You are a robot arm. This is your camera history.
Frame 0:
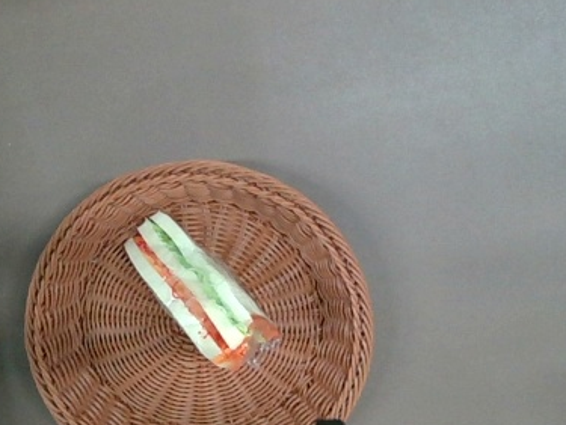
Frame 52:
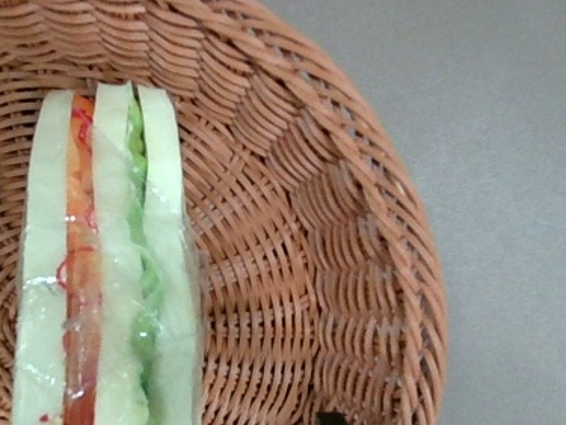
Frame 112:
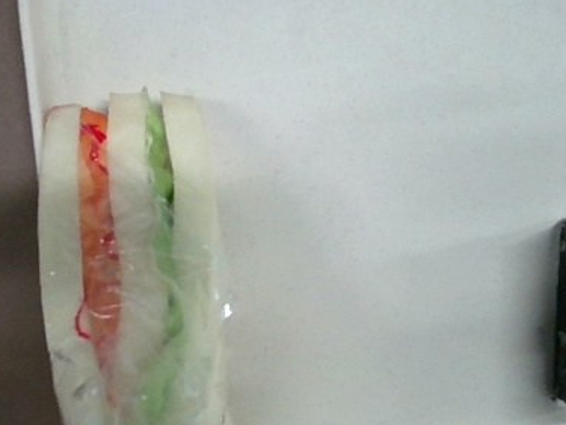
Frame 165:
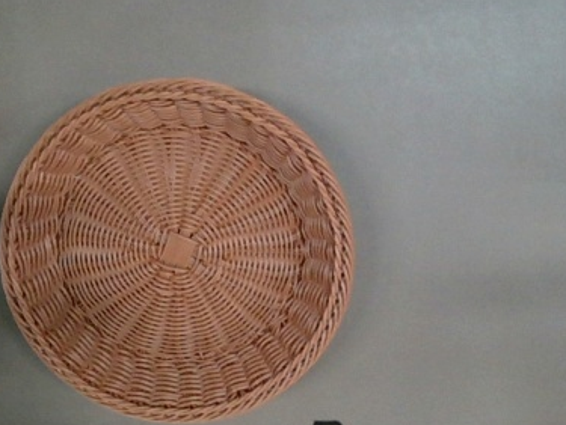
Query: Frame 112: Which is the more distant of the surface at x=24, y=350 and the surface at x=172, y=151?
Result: The surface at x=24, y=350.
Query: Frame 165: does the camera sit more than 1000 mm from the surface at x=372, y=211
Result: no
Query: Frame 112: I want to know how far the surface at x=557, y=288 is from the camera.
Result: Around 230 mm.
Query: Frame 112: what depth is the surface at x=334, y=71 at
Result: Looks like 213 mm.
